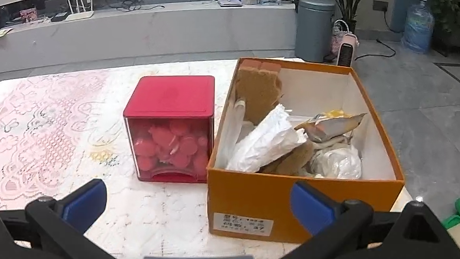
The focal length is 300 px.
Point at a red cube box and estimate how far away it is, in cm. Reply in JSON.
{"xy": [168, 114], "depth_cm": 36.3}
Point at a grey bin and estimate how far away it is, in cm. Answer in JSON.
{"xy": [315, 14], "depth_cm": 160.6}
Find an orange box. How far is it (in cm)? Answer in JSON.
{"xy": [251, 203], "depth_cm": 29.3}
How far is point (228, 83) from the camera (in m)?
0.677
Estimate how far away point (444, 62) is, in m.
1.821
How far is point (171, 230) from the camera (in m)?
0.349
